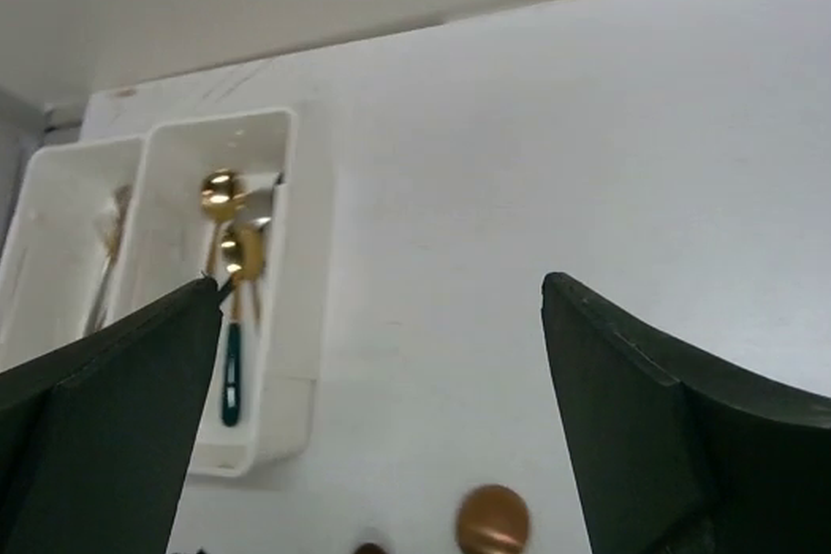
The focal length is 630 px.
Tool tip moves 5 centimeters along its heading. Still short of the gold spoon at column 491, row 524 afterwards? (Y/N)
N

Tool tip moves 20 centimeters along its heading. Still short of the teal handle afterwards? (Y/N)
N

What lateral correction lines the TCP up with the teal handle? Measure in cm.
Left by 13.2 centimeters

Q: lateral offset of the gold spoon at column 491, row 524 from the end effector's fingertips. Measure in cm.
Right by 6.3 centimeters

